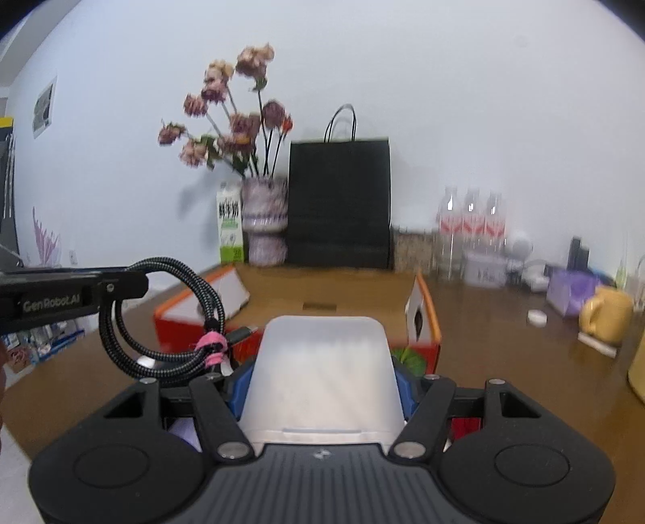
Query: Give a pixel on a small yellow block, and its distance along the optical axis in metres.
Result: Not in the image.
Query: Does the point at <272, 107> lie beyond 0.26 meters of the camera? Reply YES or NO.
Result: YES.
